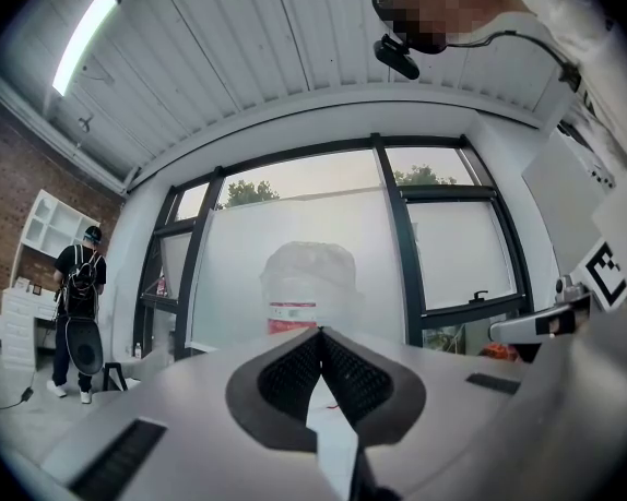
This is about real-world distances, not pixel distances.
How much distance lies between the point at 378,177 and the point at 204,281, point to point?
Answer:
163 centimetres.
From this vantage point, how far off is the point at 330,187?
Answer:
123 centimetres.
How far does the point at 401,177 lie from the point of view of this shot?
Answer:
112 centimetres.
